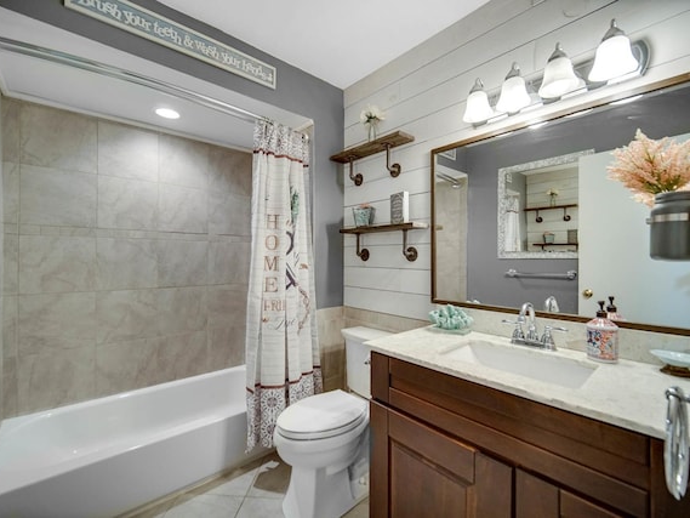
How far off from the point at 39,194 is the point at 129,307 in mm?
845

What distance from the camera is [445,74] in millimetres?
1679

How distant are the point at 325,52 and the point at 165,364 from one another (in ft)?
7.89

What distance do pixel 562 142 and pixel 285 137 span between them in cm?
144

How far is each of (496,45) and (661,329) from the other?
1.38m

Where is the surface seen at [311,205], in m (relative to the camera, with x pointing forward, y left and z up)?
(2.14, 0.24, 0.37)

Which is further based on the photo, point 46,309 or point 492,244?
point 46,309

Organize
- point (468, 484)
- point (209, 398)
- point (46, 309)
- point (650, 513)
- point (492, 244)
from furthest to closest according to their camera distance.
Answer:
point (209, 398)
point (46, 309)
point (492, 244)
point (468, 484)
point (650, 513)

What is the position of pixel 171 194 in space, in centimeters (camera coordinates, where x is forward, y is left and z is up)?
(227, 130, 48)

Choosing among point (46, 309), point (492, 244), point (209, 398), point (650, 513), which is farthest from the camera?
point (209, 398)

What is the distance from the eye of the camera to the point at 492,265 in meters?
1.49

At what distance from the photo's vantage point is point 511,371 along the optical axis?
4.21 feet

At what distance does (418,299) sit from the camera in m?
1.80

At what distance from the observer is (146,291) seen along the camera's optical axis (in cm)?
217

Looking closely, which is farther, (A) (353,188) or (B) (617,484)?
(A) (353,188)

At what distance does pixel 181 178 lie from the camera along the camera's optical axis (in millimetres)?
2313

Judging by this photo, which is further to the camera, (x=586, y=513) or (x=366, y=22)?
(x=366, y=22)

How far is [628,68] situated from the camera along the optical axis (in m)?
1.11

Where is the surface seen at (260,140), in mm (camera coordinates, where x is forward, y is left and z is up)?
(1834, 512, 715)

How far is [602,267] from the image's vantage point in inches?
46.7

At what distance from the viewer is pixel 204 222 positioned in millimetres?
2426

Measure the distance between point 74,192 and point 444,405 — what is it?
7.85 ft

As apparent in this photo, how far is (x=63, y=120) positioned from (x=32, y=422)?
70.4 inches
